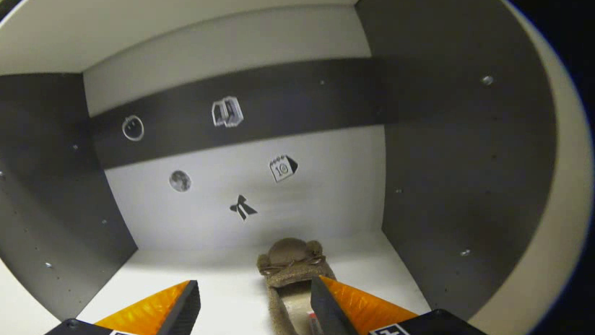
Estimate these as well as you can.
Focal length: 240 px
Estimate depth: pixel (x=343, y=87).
Along the camera's viewing axis, pixel (x=343, y=87) is 0.322 m out.
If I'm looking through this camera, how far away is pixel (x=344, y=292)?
The camera is separated from pixel (x=344, y=292) by 0.113 m.
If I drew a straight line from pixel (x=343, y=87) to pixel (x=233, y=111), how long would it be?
The segment joining pixel (x=343, y=87) and pixel (x=233, y=111) has a length of 0.168 m.
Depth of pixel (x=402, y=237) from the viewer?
Pixel (x=402, y=237) is at a depth of 0.302 m.
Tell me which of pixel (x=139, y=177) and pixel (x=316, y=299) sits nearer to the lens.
From the camera's viewpoint, the closer of pixel (x=139, y=177) and pixel (x=316, y=299) is pixel (x=316, y=299).
